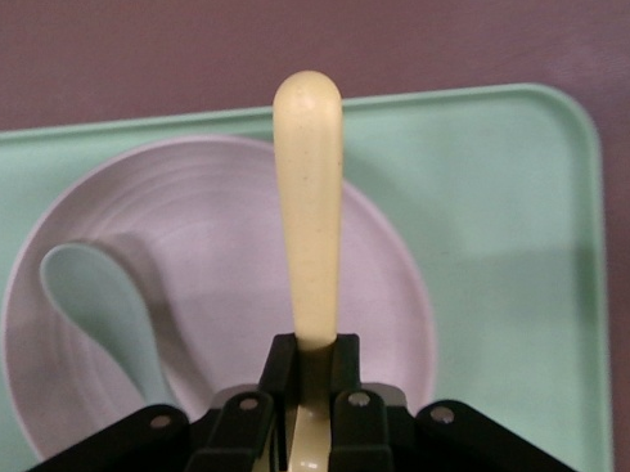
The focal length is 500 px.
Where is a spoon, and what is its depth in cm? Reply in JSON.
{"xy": [100, 306], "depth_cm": 22.8}
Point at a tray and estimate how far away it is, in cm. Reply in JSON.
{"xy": [513, 254], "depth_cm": 23.8}
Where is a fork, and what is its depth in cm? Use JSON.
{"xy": [307, 205], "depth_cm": 12.7}
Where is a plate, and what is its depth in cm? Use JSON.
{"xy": [373, 254], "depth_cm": 23.9}
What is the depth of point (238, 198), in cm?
23.8
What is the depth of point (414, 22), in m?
0.233
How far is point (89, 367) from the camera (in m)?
0.241
